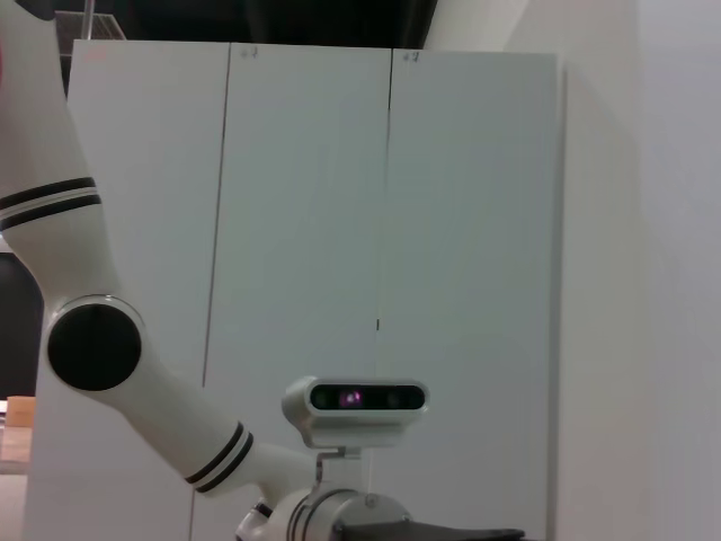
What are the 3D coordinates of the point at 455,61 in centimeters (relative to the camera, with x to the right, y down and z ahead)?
(15.5, -37.5, 121.6)

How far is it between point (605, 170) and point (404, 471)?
558 millimetres

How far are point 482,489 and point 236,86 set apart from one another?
80.7cm

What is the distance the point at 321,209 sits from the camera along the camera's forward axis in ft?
3.85

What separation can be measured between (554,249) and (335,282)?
374mm

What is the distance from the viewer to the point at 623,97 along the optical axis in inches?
38.13

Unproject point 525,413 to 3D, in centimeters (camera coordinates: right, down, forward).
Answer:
(25.5, 22.7, 110.9)

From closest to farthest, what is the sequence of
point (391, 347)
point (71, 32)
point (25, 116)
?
point (25, 116), point (391, 347), point (71, 32)

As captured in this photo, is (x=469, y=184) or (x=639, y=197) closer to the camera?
(x=639, y=197)

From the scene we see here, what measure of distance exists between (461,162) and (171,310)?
1.831 feet

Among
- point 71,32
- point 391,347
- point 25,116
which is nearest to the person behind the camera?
point 25,116

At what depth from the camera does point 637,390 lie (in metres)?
0.88

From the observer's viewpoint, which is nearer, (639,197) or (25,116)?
(25,116)

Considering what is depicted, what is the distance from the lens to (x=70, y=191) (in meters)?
0.46

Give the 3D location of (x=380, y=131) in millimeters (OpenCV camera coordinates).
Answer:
(21, -249, 1197)

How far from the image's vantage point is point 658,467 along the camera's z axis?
2.704ft

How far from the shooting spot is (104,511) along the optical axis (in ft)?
3.96

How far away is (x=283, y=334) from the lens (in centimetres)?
113.6

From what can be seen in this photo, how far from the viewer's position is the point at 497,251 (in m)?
1.15

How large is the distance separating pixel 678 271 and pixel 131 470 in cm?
94.2

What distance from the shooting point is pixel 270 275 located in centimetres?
115.7

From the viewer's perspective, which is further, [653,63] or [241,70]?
[241,70]

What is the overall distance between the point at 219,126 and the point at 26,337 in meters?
2.69
